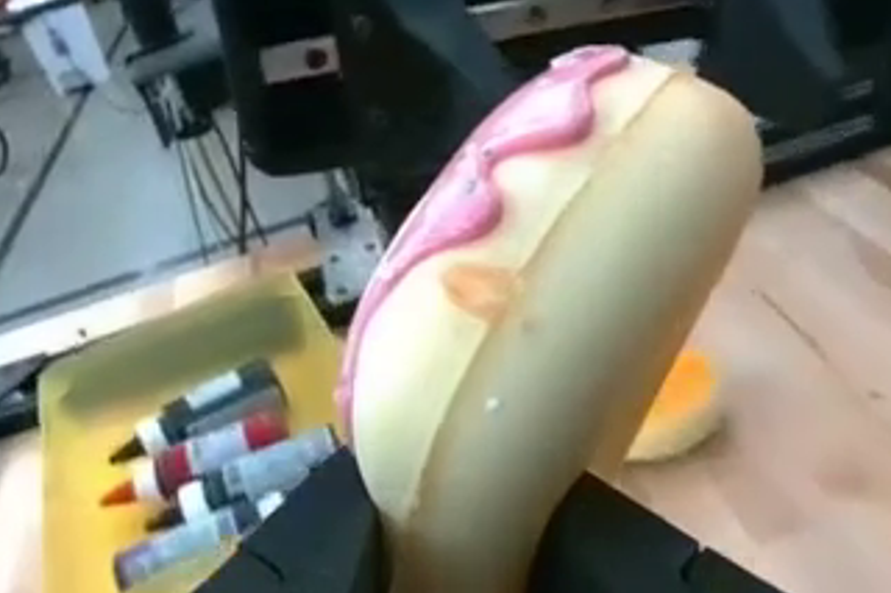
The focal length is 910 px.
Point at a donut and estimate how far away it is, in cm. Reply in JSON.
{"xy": [549, 271], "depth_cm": 7.5}
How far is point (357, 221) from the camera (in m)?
0.754
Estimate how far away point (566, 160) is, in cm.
7.9
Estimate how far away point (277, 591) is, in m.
0.067
